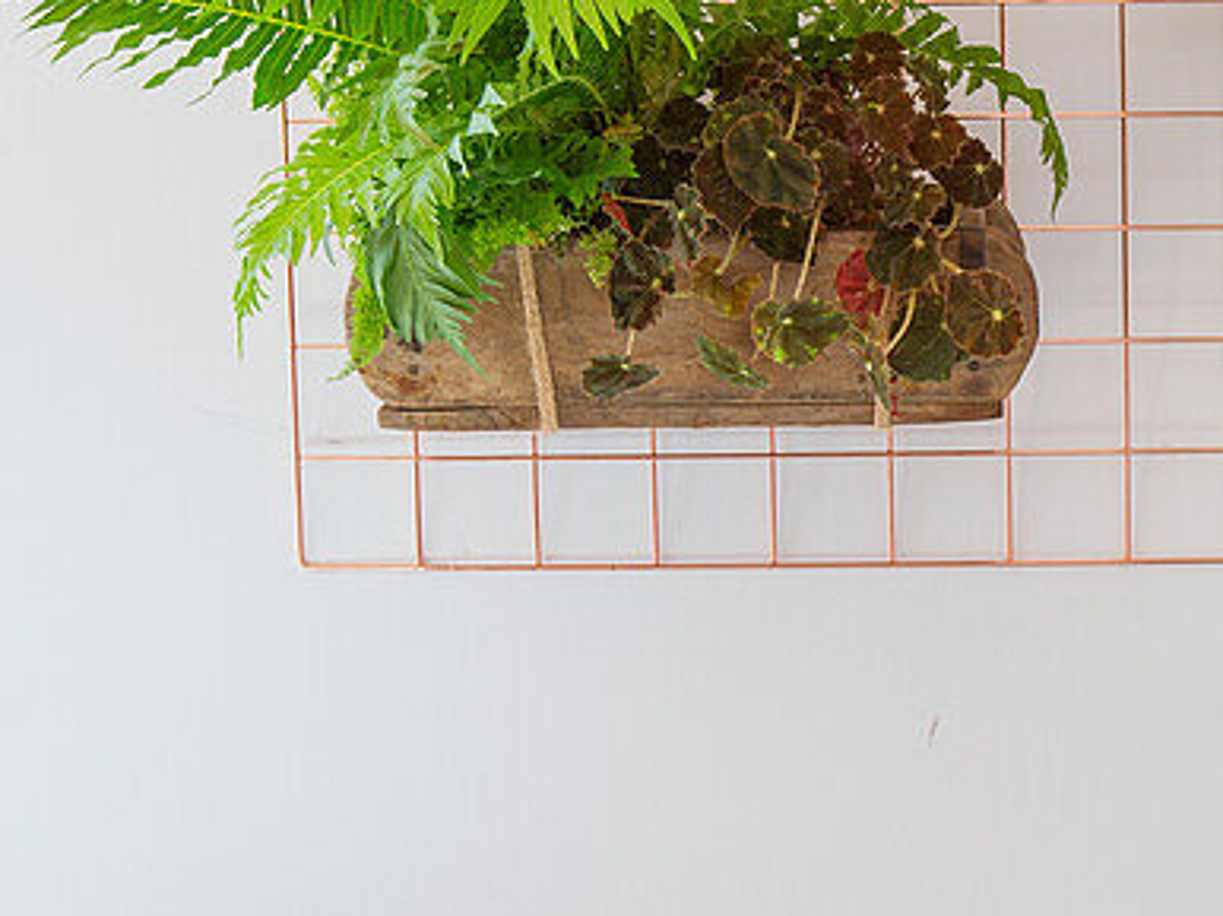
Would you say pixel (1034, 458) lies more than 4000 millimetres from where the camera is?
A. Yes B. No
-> B. No
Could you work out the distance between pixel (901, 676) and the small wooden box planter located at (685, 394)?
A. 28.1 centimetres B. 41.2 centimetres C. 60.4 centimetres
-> A. 28.1 centimetres
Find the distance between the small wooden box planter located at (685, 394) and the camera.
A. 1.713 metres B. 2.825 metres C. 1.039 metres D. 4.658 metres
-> A. 1.713 metres
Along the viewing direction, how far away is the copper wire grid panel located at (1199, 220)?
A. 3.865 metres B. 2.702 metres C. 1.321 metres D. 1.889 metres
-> D. 1.889 metres
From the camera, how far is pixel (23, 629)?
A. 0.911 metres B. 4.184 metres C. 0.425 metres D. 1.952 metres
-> D. 1.952 metres
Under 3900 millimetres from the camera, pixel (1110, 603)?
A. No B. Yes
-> B. Yes
